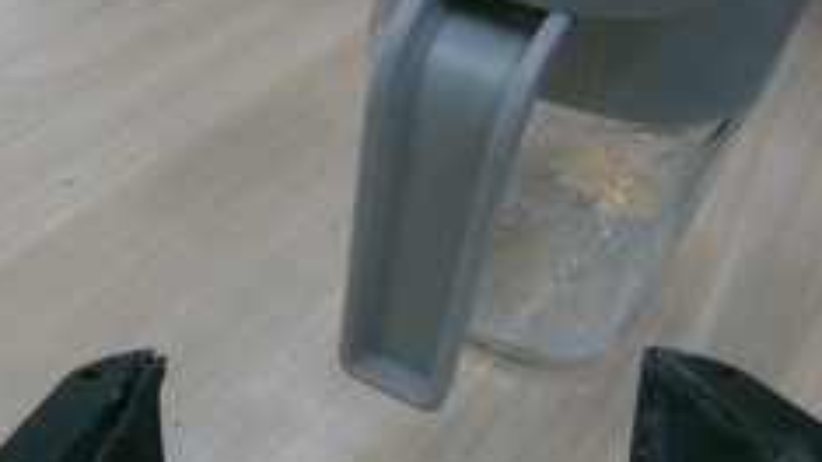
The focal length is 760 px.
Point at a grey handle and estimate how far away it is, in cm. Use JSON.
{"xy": [466, 47], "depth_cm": 10.6}
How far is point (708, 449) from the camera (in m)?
0.081
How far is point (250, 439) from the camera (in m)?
0.164
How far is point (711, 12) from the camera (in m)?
0.110
